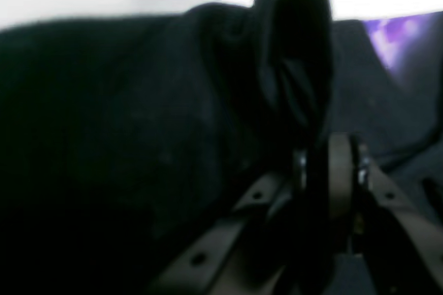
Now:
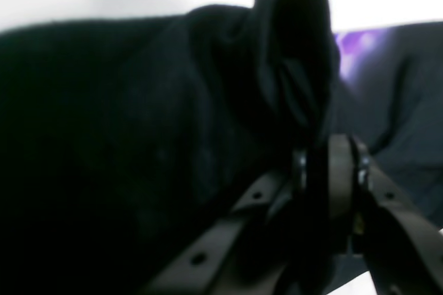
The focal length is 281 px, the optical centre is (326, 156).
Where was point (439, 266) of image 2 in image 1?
on the gripper
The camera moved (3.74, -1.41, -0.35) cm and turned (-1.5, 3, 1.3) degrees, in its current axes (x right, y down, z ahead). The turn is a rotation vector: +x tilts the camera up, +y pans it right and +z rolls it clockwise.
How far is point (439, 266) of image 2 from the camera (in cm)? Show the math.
In image 1: it moves with the camera, so can't triangulate
Depth ≈ 5.9 cm
